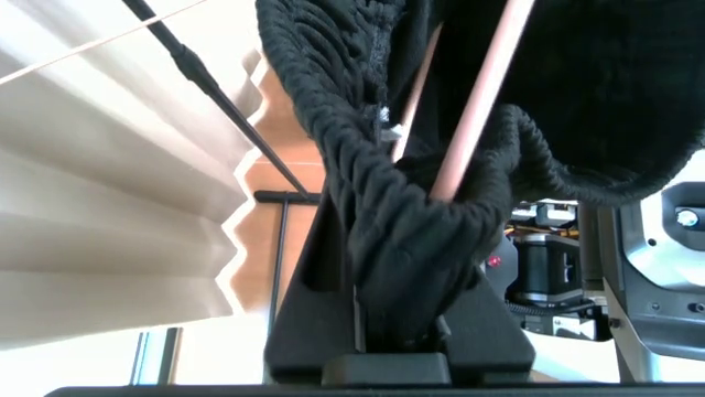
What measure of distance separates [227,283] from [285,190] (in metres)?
0.382

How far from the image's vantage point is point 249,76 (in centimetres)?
128.7

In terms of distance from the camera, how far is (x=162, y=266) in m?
0.899

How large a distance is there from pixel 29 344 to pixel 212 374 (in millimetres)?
739

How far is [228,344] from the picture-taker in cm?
118.4

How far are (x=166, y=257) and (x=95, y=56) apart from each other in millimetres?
470

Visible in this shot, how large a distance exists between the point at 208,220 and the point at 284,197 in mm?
263

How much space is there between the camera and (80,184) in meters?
0.677

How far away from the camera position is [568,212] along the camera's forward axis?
3.158 ft

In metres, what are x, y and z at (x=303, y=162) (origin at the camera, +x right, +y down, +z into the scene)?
(-0.170, -0.135, 1.329)

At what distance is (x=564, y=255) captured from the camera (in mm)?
914

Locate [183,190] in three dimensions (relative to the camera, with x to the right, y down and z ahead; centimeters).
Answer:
(-44.5, -2.4, 95.9)

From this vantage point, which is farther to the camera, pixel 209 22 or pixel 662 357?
pixel 209 22

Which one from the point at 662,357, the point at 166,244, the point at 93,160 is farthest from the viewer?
the point at 166,244

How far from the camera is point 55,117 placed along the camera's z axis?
57.7cm

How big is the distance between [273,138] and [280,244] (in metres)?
0.413

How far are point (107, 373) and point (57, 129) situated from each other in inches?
30.73

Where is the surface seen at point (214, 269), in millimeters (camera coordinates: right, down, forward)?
(-434, 226, 1150)

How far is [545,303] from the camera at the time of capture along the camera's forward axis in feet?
2.975

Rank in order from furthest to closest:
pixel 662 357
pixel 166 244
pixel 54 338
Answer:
pixel 166 244
pixel 54 338
pixel 662 357

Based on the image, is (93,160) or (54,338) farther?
(93,160)

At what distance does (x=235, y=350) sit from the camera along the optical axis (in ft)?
3.861

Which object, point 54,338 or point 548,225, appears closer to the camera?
point 54,338
